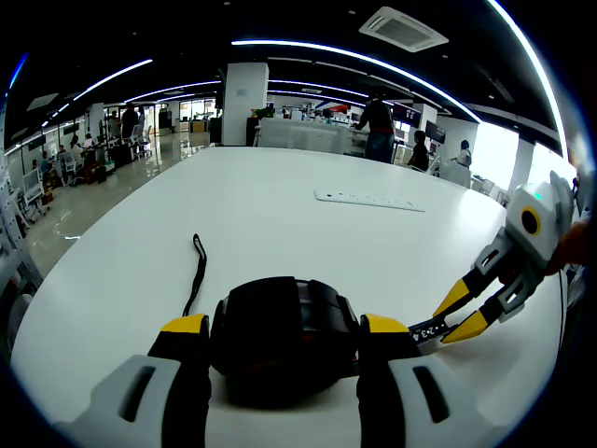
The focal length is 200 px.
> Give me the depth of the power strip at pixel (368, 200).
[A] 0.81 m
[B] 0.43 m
[B] 0.43 m
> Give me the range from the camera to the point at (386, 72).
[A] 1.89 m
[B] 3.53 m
[B] 3.53 m
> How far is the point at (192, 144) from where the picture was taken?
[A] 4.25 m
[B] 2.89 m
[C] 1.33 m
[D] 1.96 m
[A] 4.25 m
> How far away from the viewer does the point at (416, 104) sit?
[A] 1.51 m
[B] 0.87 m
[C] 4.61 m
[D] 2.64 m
[C] 4.61 m
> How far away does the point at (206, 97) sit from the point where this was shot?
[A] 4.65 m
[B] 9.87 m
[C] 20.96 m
[A] 4.65 m
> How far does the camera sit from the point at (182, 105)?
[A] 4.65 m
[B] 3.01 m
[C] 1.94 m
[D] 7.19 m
[A] 4.65 m
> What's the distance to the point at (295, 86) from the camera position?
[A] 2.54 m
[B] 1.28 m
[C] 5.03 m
[C] 5.03 m
